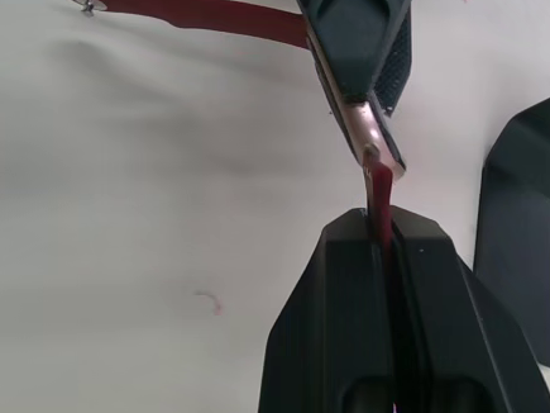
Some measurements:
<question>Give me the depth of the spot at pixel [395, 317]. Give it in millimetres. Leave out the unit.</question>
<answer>71</answer>
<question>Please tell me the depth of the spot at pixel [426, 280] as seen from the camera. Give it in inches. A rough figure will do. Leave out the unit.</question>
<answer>3</answer>
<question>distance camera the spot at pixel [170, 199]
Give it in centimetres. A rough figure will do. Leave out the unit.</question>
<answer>17</answer>
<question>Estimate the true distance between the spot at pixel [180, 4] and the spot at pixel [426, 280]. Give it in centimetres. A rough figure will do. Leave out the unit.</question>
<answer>11</answer>
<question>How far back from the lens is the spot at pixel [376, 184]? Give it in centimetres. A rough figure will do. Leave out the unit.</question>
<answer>8</answer>
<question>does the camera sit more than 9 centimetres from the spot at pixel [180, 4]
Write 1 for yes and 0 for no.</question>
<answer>1</answer>
